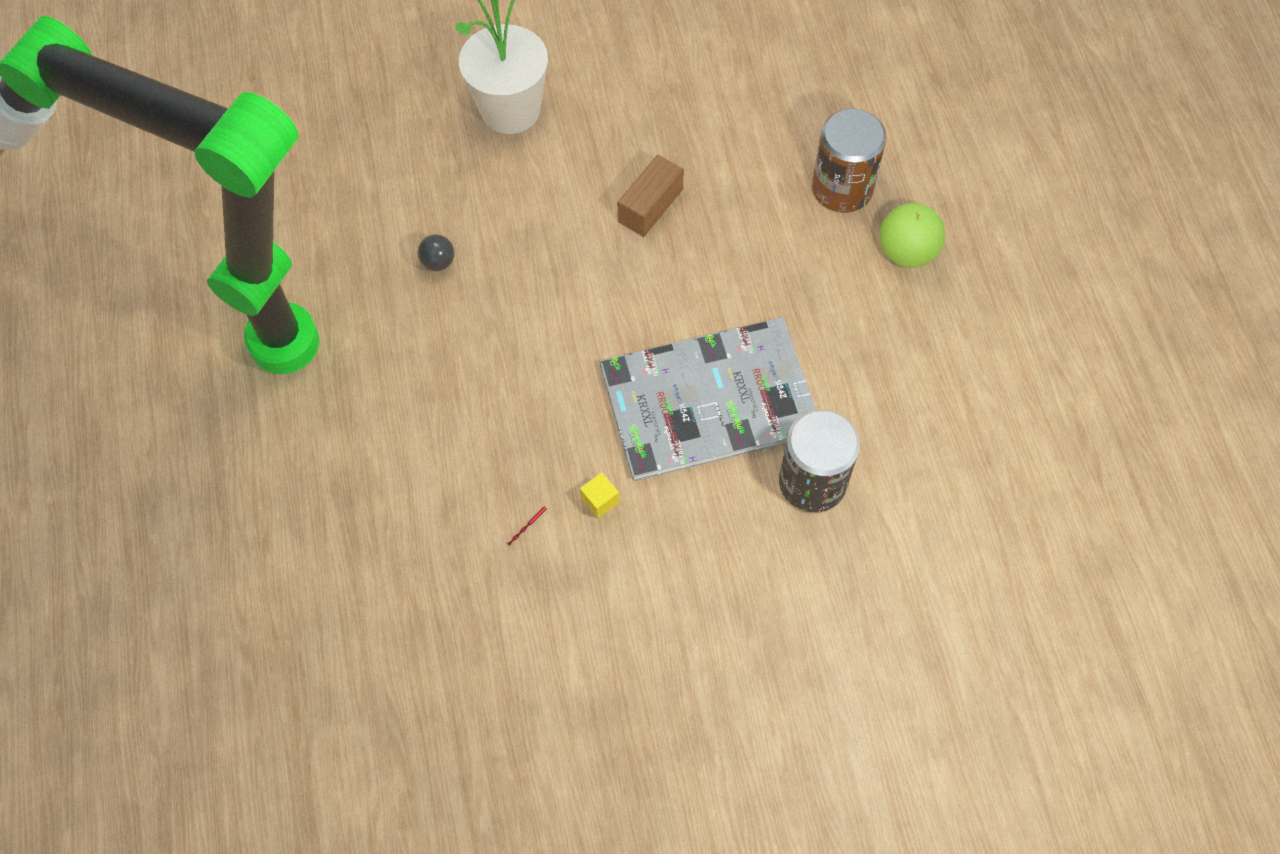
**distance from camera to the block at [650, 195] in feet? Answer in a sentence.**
The depth is 5.4 ft.

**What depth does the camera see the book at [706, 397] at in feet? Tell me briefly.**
Somewhere near 5.1 ft.

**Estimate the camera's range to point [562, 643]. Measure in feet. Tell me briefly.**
4.8 ft, roughly.

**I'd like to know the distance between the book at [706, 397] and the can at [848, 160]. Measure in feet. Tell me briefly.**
1.0 ft or so.

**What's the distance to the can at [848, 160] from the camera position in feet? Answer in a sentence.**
The depth is 5.2 ft.

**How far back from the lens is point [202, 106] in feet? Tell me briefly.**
Close to 4.0 ft.

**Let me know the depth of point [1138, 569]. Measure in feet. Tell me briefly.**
Approximately 4.9 ft.

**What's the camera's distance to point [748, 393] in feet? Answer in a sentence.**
I'd say 5.1 ft.

